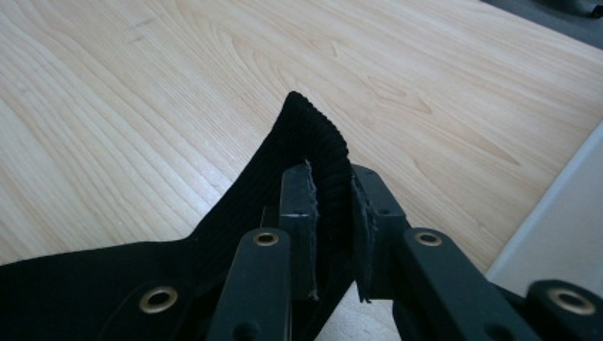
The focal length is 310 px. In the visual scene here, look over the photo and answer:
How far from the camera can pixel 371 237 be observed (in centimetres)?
7.8

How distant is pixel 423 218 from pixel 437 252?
0.450 ft

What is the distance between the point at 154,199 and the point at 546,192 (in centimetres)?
25.9

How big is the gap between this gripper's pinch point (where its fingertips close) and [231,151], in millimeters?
123

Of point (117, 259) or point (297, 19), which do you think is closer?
point (117, 259)

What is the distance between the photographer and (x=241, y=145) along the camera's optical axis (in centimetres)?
22.2

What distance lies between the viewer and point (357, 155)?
0.718 feet

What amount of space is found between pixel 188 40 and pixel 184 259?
0.687 feet

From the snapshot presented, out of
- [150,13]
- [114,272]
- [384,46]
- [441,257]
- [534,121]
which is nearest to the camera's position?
[441,257]

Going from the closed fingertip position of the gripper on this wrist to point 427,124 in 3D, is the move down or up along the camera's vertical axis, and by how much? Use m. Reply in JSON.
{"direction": "up", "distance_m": 0.044}

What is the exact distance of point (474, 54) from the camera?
286 mm

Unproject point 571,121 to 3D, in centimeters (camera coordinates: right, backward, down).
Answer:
(21.5, -24.3, -4.0)

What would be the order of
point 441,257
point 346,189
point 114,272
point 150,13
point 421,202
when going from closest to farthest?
point 441,257 < point 346,189 < point 114,272 < point 421,202 < point 150,13

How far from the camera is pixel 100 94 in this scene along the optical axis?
247 mm

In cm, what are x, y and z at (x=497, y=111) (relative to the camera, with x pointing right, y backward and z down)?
(15.8, -24.6, -4.8)

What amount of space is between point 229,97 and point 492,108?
8.37 inches

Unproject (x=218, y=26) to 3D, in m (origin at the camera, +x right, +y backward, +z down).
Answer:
(-0.080, -0.300, -0.142)

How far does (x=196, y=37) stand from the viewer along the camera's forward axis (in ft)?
0.948

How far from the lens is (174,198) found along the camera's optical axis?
198 mm

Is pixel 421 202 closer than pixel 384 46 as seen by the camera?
Yes

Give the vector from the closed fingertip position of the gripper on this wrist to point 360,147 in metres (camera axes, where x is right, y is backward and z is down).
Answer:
(0.035, -0.111, -0.026)

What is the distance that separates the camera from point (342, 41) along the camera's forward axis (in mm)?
291

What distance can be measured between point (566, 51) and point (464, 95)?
0.135 meters

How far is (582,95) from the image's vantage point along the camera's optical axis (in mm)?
260

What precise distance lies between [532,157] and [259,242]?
23.5 centimetres

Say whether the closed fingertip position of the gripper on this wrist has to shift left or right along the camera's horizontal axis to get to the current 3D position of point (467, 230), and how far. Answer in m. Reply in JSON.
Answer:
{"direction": "right", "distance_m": 0.094}

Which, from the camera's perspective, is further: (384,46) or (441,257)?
(384,46)
